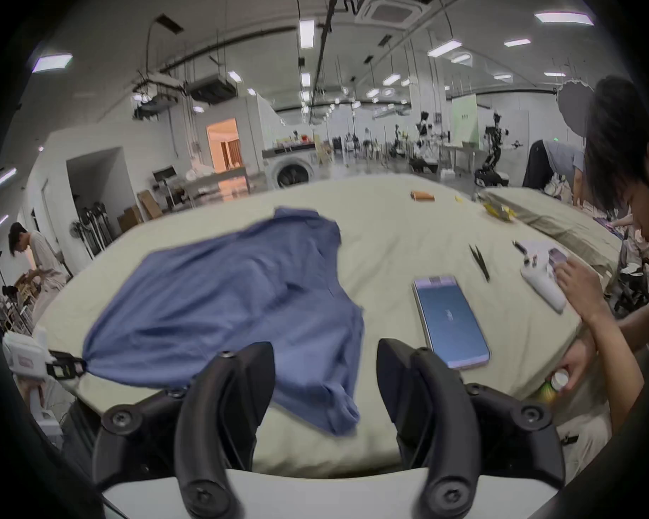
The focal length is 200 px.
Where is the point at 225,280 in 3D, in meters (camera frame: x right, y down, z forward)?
(-0.184, 0.039, 0.345)

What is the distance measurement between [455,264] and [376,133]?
8830 mm

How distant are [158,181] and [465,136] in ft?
27.403

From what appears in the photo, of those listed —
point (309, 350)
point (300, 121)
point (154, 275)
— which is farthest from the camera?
point (300, 121)

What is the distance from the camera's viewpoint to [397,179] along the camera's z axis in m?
0.966

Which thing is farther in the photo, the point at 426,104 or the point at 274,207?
the point at 426,104

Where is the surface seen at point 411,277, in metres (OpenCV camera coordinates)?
(0.139, 0.029, 0.303)

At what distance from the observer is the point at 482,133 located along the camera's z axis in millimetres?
3128

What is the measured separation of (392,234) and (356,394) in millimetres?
350

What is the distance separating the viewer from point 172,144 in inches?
182.91

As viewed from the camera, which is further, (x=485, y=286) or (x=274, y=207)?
(x=274, y=207)

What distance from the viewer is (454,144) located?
3.967m

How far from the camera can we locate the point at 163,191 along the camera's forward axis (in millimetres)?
4590

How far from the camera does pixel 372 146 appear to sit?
7440mm

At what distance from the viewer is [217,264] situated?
0.401m

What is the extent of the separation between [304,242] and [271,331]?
0.216 metres

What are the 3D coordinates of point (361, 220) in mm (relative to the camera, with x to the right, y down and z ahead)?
(99, -106, 533)

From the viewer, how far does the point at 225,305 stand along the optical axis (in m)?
0.291

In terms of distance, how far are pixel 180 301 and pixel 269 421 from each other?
264 millimetres

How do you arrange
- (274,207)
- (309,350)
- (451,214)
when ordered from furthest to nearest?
(274,207) → (451,214) → (309,350)

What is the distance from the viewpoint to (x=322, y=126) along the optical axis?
694.3cm

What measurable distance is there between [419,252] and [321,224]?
0.759 feet
